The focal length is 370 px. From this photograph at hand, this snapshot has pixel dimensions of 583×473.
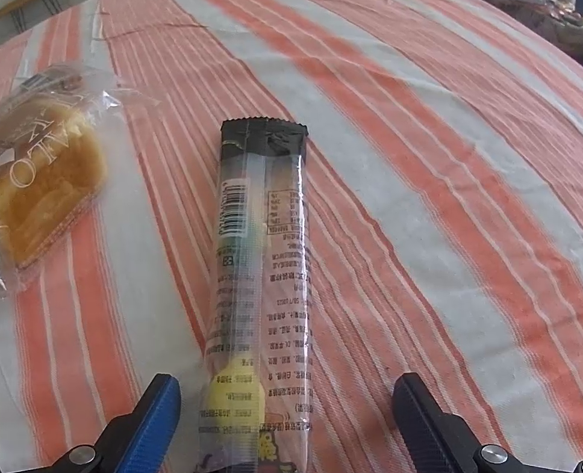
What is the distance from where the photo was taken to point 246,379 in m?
0.107

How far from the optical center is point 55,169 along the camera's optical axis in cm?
14.4

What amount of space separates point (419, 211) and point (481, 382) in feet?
0.253

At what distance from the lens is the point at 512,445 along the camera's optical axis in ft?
0.331

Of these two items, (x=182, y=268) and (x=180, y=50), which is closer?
(x=182, y=268)

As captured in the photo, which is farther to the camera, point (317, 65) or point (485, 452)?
point (317, 65)

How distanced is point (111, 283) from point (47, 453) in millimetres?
77

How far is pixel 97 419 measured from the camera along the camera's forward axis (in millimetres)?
111

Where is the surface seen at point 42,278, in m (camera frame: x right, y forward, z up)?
(-0.117, 0.146, -0.016)

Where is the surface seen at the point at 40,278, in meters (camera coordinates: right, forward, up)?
(-0.118, 0.146, -0.016)

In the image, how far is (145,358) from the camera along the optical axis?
125mm

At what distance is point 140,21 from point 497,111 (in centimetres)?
33.1

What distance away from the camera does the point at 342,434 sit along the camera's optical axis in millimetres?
108

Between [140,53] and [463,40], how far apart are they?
0.884 feet

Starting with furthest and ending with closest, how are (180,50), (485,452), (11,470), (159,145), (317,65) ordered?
(180,50)
(317,65)
(159,145)
(11,470)
(485,452)

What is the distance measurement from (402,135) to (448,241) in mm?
68

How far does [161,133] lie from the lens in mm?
197

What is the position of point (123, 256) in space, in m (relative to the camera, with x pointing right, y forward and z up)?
(-0.073, 0.151, -0.007)

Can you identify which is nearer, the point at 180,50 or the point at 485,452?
the point at 485,452

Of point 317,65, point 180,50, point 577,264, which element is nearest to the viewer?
point 577,264

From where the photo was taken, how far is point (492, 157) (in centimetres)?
18.1

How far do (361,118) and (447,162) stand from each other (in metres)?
0.052

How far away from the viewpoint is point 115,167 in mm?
183
